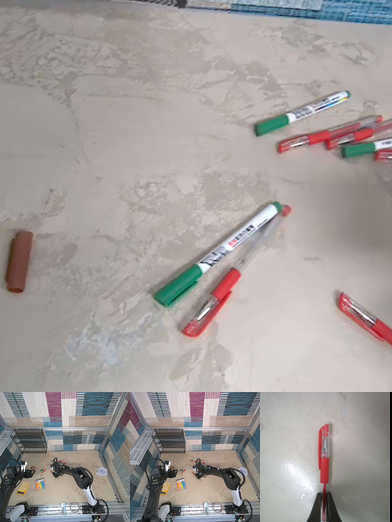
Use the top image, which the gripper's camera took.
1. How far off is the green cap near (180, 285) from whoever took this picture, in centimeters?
Somewhere near 31.4 centimeters.
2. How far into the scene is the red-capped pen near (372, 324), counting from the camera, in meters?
The red-capped pen near (372, 324) sits about 0.325 meters away.
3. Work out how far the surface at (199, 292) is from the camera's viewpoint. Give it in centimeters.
Depth: 32.5 centimeters.
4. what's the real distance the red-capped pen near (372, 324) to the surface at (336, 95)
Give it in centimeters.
Roughly 25.3 centimeters.
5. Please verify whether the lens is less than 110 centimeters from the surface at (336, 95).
yes
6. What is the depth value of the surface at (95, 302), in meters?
Maybe 0.310 meters.
